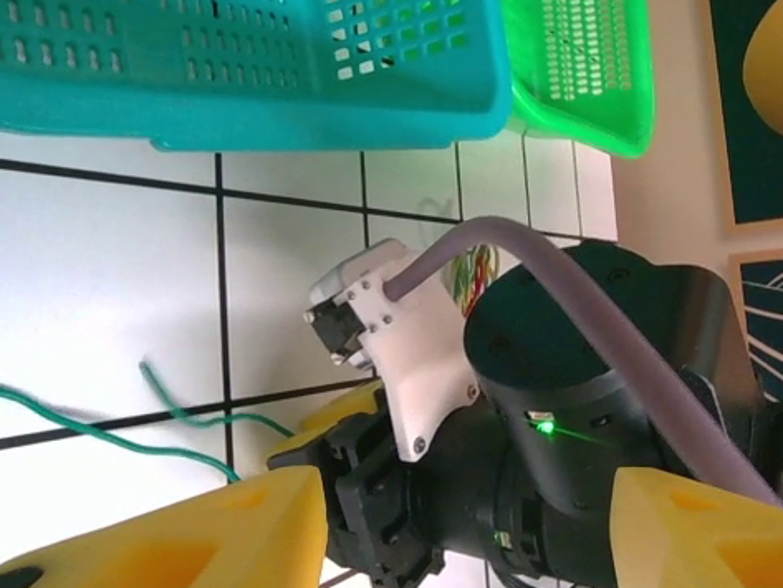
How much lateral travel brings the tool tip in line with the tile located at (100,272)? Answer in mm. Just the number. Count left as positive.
146

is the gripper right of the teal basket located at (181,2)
yes

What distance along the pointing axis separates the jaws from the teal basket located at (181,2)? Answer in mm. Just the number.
254

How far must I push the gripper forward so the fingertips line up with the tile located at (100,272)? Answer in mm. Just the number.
162

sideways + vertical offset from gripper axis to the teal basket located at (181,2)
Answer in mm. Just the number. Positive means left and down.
[132, -45]

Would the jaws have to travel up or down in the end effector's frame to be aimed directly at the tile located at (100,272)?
down

